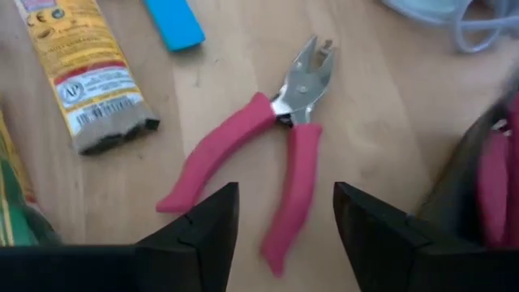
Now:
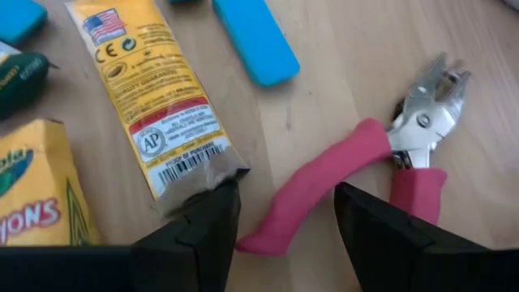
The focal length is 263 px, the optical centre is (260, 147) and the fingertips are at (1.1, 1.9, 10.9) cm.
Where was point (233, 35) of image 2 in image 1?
[151, 13]
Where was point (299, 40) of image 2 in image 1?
[209, 19]
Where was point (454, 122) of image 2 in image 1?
[325, 87]
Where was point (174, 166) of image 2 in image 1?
[90, 112]
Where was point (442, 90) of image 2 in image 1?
[315, 64]
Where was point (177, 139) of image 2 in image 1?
[94, 90]
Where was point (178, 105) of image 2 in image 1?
[98, 64]
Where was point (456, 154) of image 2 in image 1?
[334, 110]
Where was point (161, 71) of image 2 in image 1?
[85, 37]
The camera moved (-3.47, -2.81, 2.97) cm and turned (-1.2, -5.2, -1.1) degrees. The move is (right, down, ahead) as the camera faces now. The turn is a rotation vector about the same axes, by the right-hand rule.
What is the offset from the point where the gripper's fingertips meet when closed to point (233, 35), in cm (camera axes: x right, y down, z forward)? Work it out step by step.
In image 1: (151, 13)
Lens distortion: small
With the camera's turn undone = (151, 13) rotated by (1.2, 5.2, 1.1) degrees = (180, 9)
Shift in x = 180 - 233 = -53 px
Pixels from centre = 180 - 260 = -80 px
Depth = (focal length · move right - pixels from centre · move ahead) / shift = (263 · (-3.47) - (-80) · 2.97) / (-53) = (-912.61 - (-237.6)) / (-53) = -675.01 / (-53) = 12.7 cm
Right of the camera = (x - centre x) · depth / focal length = (233 - 260) · 12.7 / 263 = -1.3 cm
Down from the camera = (y - centre y) · depth / focal length = (35 - 147) · 12.7 / 263 = -5.4 cm
From the fingertips = (right, down, depth) - fingertips = (-1.3, -5.4, 12.7) - (1.1, 1.9, 10.9) = (-2.4, -7.3, 1.8) cm
Between the fingers? no
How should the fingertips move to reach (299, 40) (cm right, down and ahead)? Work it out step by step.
In image 1: (209, 19)
Lens distortion: small
With the camera's turn undone = (209, 19) rotated by (1.2, 5.2, 1.1) degrees = (236, 13)
Shift in x = 236 - 299 = -63 px
Pixels from centre = 236 - 260 = -24 px
Depth = (focal length · move right - pixels from centre · move ahead) / shift = (263 · (-3.47) - (-24) · 2.97) / (-63) = (-912.61 - (-71.28)) / (-63) = -841.33 / (-63) = 13.4 cm
Right of the camera = (x - centre x) · depth / focal length = (299 - 260) · 13.4 / 263 = 2.0 cm
Down from the camera = (y - centre y) · depth / focal length = (40 - 147) · 13.4 / 263 = -5.5 cm
From the fingertips = (right, down, depth) - fingertips = (2.0, -5.5, 13.4) - (1.1, 1.9, 10.9) = (0.9, -7.4, 2.5) cm
Between the fingers? no
